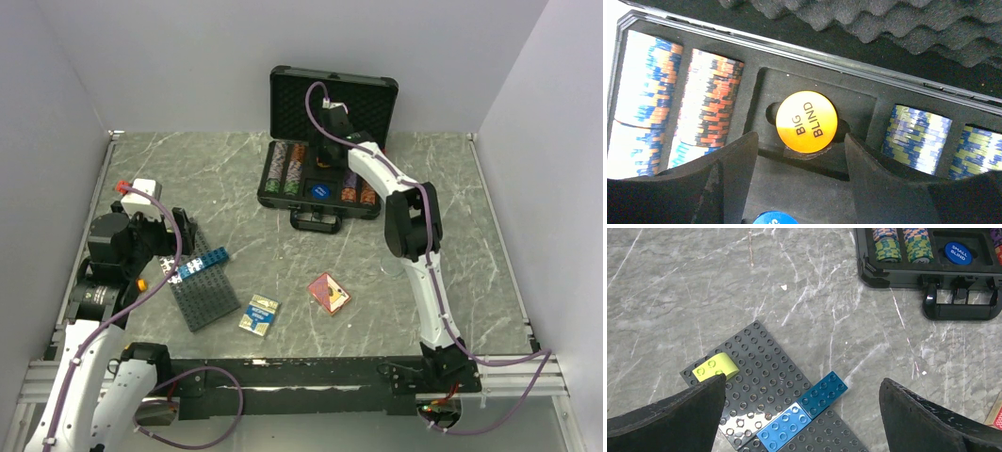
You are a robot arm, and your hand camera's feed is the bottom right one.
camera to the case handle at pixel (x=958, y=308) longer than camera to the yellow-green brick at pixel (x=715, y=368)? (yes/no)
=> yes
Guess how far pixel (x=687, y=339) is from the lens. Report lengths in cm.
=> 39.3 cm
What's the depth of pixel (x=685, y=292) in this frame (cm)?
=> 42.2 cm
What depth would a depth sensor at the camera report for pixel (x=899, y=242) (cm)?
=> 42.2 cm
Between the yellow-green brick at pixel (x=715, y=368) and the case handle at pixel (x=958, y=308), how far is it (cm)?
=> 38.0 cm
